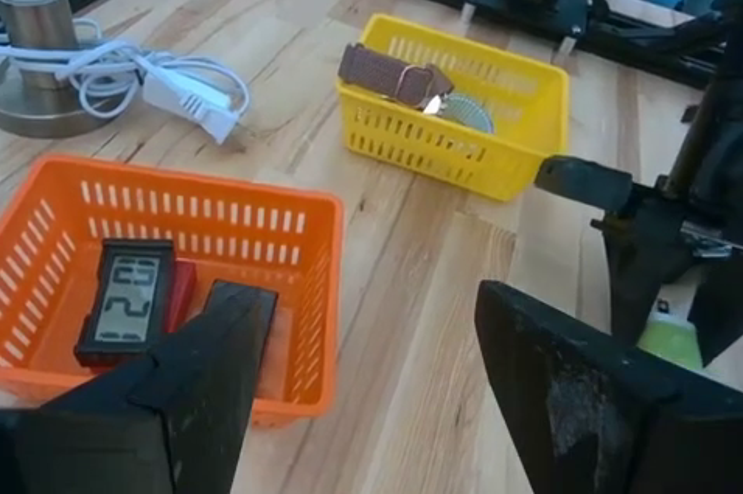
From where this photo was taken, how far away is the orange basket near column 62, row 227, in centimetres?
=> 26.3 cm.
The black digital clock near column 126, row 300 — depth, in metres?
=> 0.233 m.
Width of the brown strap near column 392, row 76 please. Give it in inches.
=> 0.9 in.
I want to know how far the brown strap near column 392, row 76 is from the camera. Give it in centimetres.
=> 31.9 cm.
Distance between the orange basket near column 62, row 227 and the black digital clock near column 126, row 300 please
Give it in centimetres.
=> 6.4 cm.
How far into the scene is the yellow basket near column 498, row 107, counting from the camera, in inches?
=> 16.1 in.
